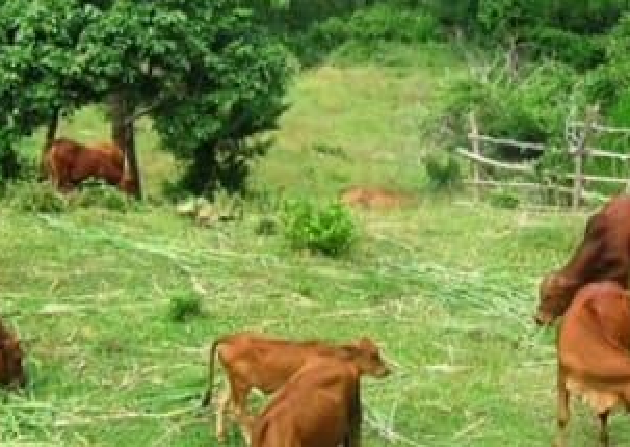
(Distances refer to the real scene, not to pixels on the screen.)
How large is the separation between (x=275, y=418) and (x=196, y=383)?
2.08 meters

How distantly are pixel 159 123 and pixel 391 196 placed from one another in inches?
114

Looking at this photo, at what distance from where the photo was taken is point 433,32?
36061 mm

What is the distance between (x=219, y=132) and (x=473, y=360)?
28.2 feet

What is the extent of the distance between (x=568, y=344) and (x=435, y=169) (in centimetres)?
1064

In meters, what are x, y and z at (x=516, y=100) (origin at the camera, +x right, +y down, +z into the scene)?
(2.50, -1.52, 17.24)

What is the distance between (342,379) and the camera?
676 cm

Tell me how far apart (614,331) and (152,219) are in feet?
20.1

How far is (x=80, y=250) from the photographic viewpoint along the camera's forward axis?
1155cm

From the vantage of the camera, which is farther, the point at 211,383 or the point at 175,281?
the point at 175,281

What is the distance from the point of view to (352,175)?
22.8m

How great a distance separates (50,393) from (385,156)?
1688 cm

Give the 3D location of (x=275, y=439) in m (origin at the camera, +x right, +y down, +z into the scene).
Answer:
(-0.17, 0.96, 6.42)

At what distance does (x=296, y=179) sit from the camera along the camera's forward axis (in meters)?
22.3

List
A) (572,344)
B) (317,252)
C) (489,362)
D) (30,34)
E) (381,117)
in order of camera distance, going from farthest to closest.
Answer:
(381,117)
(30,34)
(317,252)
(489,362)
(572,344)

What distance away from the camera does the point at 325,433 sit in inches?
260

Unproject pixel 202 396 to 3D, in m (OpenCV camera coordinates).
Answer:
(-0.63, 0.98, 8.25)

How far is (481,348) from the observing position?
30.7 feet

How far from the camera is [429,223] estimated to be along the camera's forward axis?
13.7 metres

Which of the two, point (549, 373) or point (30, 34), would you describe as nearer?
point (549, 373)

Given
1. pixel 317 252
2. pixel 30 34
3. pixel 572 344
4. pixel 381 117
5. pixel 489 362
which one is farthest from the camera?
pixel 381 117

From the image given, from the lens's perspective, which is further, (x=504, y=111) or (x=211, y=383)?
(x=504, y=111)

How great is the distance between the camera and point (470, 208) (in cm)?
1497
